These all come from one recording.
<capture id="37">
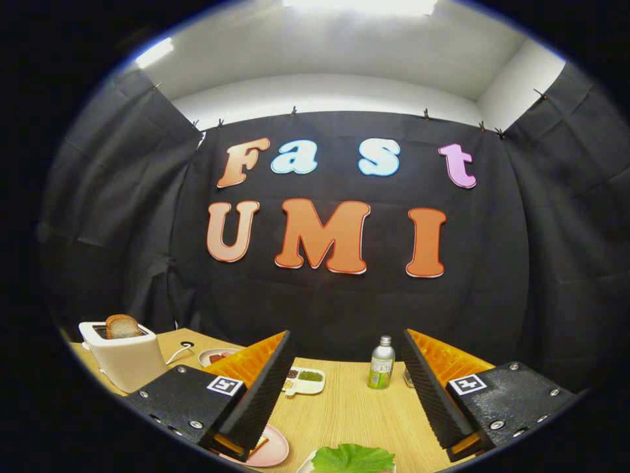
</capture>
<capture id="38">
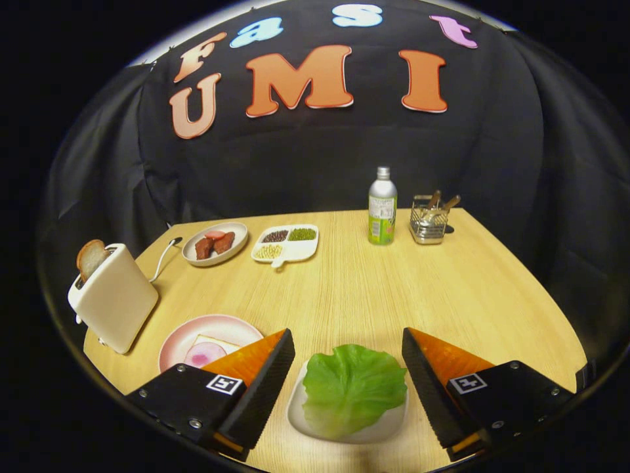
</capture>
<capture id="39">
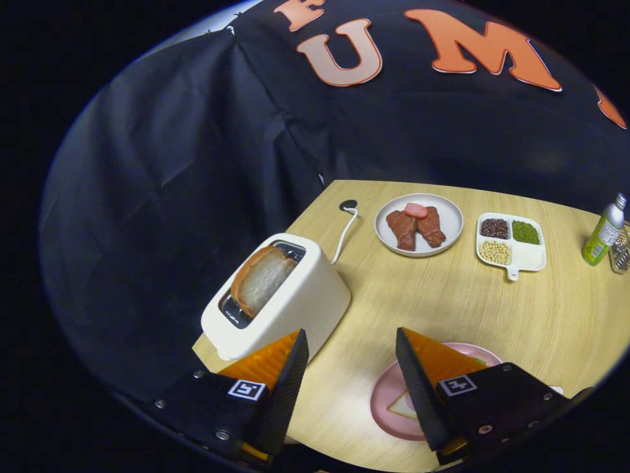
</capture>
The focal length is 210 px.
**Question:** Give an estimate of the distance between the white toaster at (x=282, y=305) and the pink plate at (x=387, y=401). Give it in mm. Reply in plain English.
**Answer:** Taking depth into account, the white toaster at (x=282, y=305) and the pink plate at (x=387, y=401) are 215 millimeters apart.

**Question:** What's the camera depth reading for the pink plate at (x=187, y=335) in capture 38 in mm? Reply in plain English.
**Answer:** The depth of the pink plate at (x=187, y=335) in capture 38 is 267 millimeters.

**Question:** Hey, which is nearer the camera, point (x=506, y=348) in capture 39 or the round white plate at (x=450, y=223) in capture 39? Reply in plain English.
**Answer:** Between point (x=506, y=348) in capture 39 and the round white plate at (x=450, y=223) in capture 39, the lens is nearest to point (x=506, y=348) in capture 39.

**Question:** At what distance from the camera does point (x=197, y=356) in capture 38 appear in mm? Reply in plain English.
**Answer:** The scene depth at point (x=197, y=356) in capture 38 is 222 millimeters.

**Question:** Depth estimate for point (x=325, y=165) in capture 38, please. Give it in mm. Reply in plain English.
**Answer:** The camera's distance to point (x=325, y=165) in capture 38 comes out to 685 millimeters.

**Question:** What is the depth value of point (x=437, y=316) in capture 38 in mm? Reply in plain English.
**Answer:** The distance from the camera to point (x=437, y=316) in capture 38 is 267 millimeters.

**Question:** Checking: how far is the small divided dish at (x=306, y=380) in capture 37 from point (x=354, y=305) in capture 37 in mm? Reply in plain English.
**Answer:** The small divided dish at (x=306, y=380) in capture 37 and point (x=354, y=305) in capture 37 are 377 millimeters apart.

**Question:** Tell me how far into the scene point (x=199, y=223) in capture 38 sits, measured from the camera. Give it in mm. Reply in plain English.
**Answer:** The distance between the lens and point (x=199, y=223) in capture 38 is 786 millimeters.

